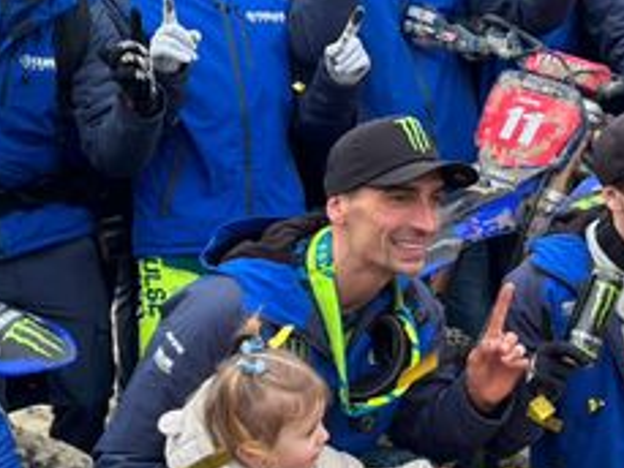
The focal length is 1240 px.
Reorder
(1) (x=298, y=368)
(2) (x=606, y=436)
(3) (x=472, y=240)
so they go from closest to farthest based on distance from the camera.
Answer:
(1) (x=298, y=368)
(2) (x=606, y=436)
(3) (x=472, y=240)

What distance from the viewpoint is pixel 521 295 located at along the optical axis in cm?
327

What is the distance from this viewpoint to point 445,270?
3.90 m

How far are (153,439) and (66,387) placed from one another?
1131 mm

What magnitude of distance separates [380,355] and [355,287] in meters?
0.21

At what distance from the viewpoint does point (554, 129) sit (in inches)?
159

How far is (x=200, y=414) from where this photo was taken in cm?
270

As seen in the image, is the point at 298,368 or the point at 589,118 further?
the point at 589,118

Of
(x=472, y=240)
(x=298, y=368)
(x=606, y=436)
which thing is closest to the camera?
(x=298, y=368)

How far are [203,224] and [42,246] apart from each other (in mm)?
487

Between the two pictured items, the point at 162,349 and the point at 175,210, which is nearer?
the point at 162,349

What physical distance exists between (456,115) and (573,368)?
1.71m

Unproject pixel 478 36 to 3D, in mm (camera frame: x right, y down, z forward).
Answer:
(586, -696, 4369)

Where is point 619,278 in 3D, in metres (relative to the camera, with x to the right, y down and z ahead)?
(0.81, 0.12, 3.22)

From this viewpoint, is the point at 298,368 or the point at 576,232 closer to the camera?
the point at 298,368

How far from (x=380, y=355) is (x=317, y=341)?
20 cm

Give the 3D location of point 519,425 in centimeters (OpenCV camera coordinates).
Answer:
(51, 47, 301)

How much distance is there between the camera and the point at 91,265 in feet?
13.2

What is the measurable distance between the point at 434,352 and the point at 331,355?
306mm

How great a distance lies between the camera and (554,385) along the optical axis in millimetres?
2937

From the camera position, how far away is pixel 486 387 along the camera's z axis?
9.60 ft

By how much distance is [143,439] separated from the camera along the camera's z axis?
2.90m

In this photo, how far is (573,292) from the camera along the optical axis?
3.26 m
